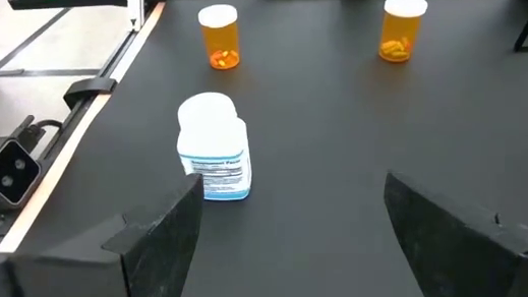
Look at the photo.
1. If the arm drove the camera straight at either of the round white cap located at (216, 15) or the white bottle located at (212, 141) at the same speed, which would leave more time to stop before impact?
The round white cap
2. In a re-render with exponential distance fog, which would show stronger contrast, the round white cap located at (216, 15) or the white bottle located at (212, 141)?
The white bottle
